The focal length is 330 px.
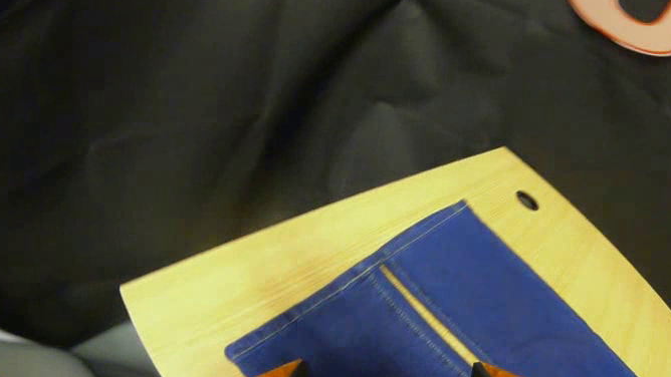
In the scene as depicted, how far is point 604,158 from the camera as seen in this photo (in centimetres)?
50.2

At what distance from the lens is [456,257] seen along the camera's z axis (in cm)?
37.4

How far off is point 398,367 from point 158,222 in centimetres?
63.7

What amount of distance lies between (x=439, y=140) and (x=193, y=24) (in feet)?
2.20

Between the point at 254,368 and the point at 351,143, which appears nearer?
the point at 254,368

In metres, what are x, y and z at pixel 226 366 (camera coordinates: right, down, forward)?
(-0.098, 0.160, 0.218)

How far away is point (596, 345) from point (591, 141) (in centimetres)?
47.4

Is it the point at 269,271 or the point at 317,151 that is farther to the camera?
the point at 317,151

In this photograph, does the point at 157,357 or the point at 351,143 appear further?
the point at 351,143

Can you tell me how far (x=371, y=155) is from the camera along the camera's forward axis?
3.009ft

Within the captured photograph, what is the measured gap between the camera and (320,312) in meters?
0.28

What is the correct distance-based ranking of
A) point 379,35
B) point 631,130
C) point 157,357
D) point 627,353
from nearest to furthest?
1. point 157,357
2. point 627,353
3. point 631,130
4. point 379,35

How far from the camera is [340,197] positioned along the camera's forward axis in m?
1.02

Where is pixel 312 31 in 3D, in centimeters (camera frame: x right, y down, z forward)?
(-6.0, -36.9, 59.4)

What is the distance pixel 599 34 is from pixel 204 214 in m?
0.98

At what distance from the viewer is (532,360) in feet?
0.86

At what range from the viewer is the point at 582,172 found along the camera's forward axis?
1.834ft

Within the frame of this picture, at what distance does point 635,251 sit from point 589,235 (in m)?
0.15

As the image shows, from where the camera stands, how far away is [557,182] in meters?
0.62

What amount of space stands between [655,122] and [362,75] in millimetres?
678

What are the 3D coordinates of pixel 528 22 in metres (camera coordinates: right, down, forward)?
(0.379, -0.427, 0.511)

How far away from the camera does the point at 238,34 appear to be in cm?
50.5

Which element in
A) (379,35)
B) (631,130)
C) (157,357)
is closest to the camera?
(157,357)
